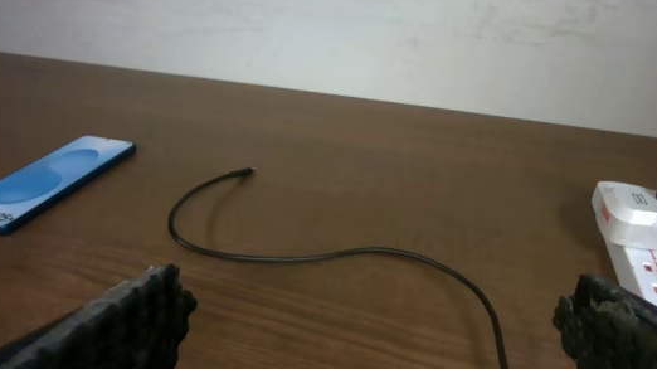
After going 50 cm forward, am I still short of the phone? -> No
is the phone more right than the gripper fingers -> No
